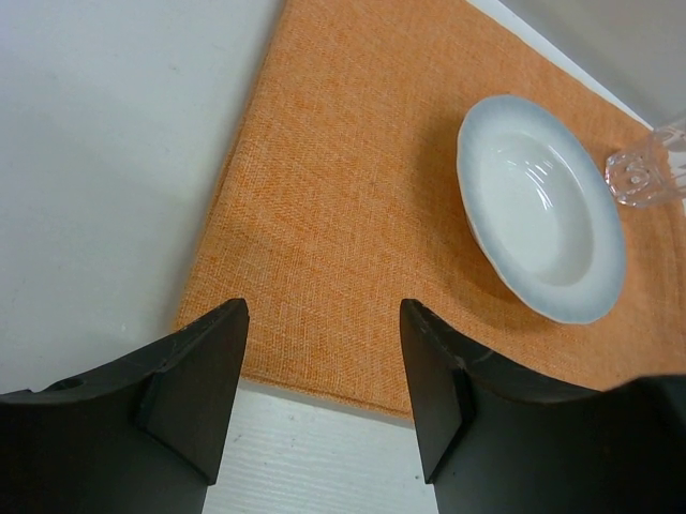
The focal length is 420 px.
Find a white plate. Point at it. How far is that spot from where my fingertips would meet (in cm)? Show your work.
Where the fingertips would meet: at (329, 308), depth ≈ 14.9 cm
White plate: at (539, 203), depth ≈ 35.5 cm
Forward = object depth - fingertip depth = 35.5 - 14.9 = 20.6 cm
Right of the fingertips ≈ 17.1 cm
Down from the fingertips ≈ -6.7 cm
Total distance = sqrt(forward^2 + right^2 + down^2) = sqrt(20.6^2 + 17.1^2 + (-6.7)^2) = 27.6 cm
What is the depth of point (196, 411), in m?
0.10
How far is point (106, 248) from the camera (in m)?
0.20
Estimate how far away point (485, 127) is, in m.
0.31
